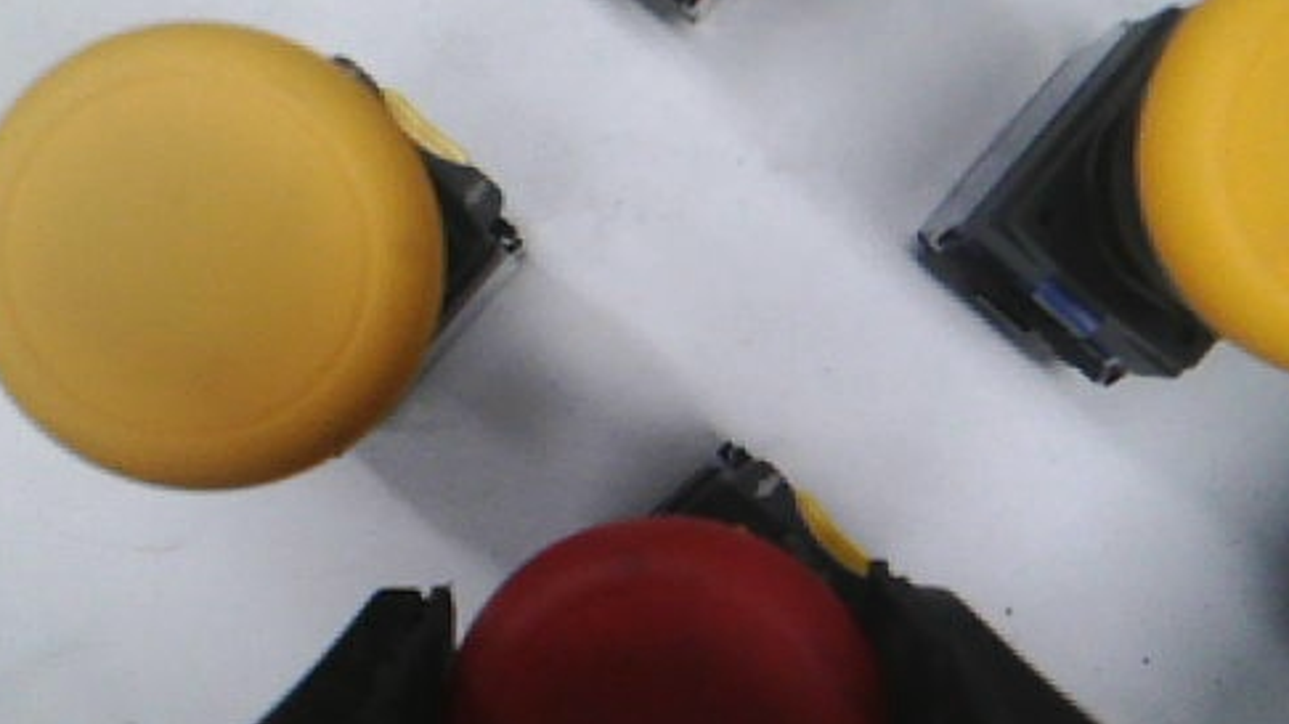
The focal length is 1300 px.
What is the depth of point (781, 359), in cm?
18.1
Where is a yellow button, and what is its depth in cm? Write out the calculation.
Location: (208, 250)
Edges: (204, 25), (204, 486)
Size in the image = 486 − 25 = 461 px
Real size ≈ 3.7 cm
Depth = focal length × real size / size in the image = 1300 × 3.7 / 461 = 10.4 cm
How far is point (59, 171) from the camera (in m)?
0.104
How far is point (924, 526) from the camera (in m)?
0.183
